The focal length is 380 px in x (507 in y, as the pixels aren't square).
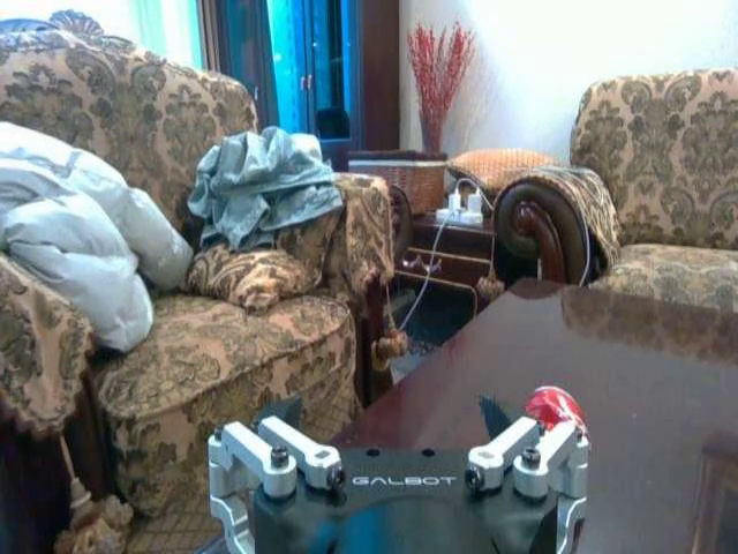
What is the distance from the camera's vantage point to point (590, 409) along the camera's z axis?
0.436 meters

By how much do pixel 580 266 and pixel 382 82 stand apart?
64.90 inches

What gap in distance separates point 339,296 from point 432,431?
0.643m

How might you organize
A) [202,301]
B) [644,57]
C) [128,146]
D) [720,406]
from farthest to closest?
[644,57] > [128,146] > [202,301] > [720,406]

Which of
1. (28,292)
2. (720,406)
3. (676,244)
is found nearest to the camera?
(720,406)

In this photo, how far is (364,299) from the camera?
3.403 feet

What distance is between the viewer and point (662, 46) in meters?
1.705

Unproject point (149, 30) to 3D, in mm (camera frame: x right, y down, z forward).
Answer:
(-1691, -1448, 2808)

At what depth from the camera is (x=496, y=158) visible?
1.805 metres

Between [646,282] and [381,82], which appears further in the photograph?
[381,82]

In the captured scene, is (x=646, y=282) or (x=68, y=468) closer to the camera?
(x=68, y=468)

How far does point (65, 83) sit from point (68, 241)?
576 millimetres

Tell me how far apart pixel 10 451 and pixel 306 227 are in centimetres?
67.9

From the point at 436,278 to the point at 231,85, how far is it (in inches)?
39.02

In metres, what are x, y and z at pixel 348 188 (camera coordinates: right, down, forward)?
(-0.069, -0.210, 1.084)

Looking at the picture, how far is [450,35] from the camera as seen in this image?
7.469 ft

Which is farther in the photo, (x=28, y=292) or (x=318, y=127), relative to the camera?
(x=318, y=127)

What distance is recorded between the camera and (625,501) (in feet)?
1.043

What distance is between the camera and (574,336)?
611mm

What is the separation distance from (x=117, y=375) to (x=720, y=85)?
2.047m

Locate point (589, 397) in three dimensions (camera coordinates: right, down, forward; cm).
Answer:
(26.5, 10.2, 45.5)

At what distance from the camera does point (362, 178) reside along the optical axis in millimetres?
1145

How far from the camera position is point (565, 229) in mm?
1226
